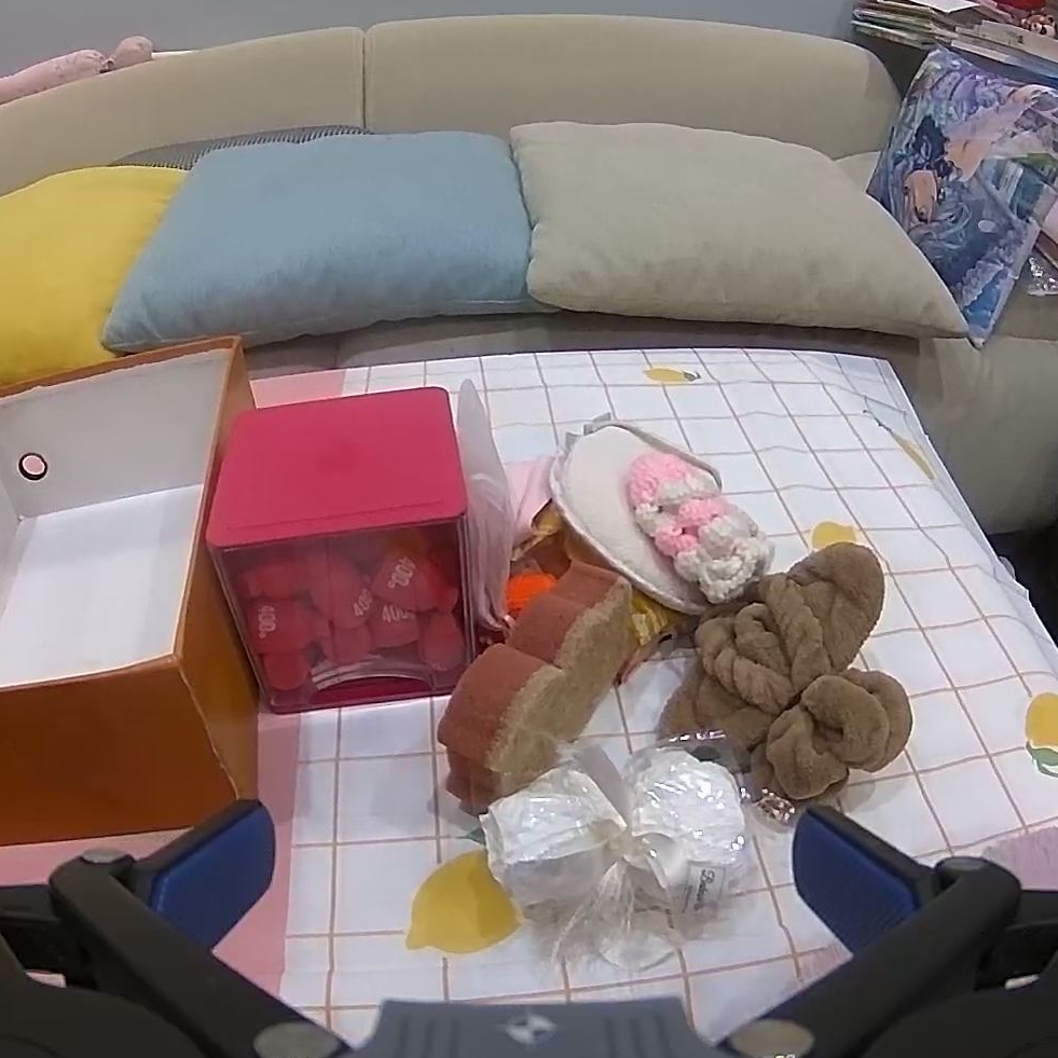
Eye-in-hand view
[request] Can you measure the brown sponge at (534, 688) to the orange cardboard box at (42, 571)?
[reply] 37.8 cm
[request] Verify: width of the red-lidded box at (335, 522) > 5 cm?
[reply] Yep
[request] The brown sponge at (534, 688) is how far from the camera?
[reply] 32.4 cm
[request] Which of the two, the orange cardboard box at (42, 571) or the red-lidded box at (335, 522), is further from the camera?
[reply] The orange cardboard box
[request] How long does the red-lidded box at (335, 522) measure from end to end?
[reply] 15.7 cm
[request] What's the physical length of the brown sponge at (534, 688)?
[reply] 12.4 cm
